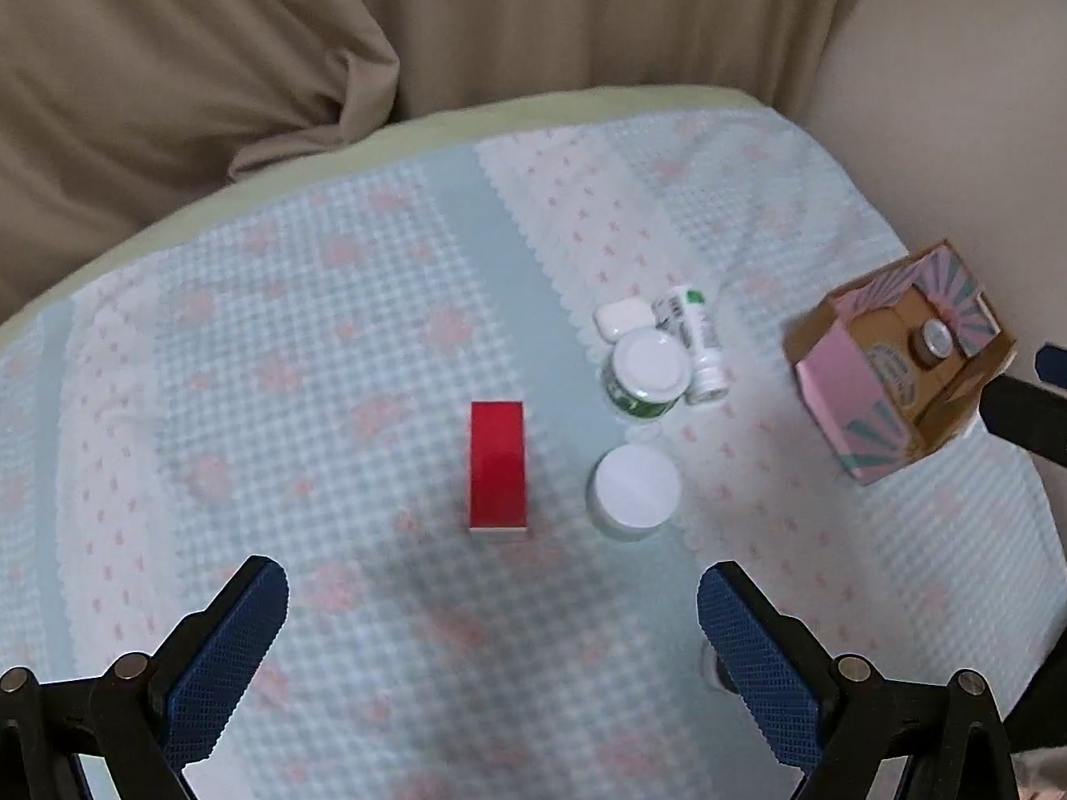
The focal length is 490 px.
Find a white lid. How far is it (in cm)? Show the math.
Position in the image: (635, 480)
Edges: (637, 444), (637, 530)
Span in the image = 530 − 444 = 86 px
Physical span ≈ 6.9 cm
Distance from the camera = focal length × physical span / span in the image = 490 × 6.9 / 86 = 39.3 cm
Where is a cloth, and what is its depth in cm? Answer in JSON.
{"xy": [479, 754], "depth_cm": 33.1}
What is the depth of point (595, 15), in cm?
58.4
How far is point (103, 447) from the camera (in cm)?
43.7
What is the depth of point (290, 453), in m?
0.434
